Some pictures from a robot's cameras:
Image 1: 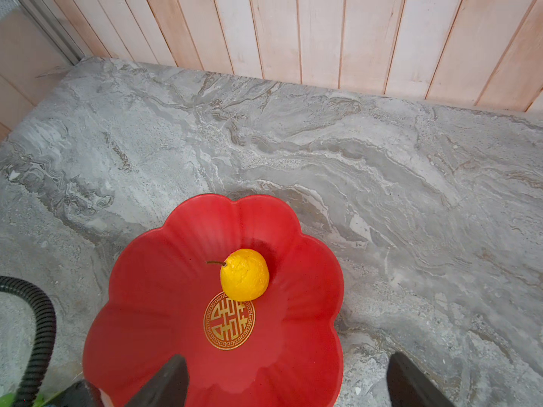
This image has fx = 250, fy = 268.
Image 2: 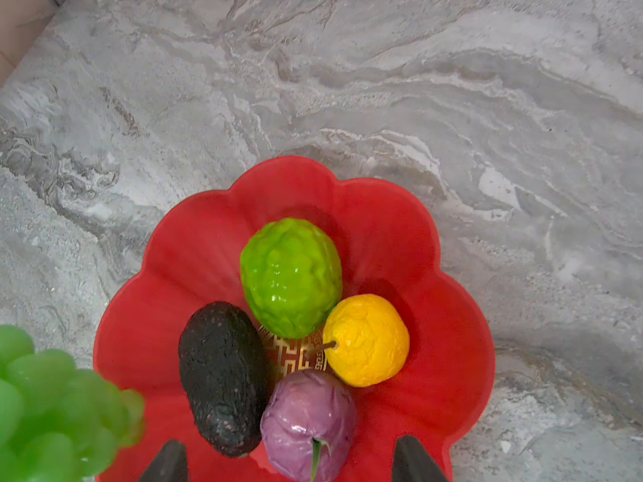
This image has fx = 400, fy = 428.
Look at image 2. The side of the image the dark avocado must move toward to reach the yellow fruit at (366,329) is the right.
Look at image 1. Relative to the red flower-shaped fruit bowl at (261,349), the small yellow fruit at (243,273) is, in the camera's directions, 1.7 centimeters to the left, 7.7 centimeters up and 1.3 centimeters back.
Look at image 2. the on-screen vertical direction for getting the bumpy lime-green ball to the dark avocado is down
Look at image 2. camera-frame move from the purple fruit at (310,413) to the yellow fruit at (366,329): 3.2 centimeters to the right, 4.0 centimeters up and 1.1 centimeters forward
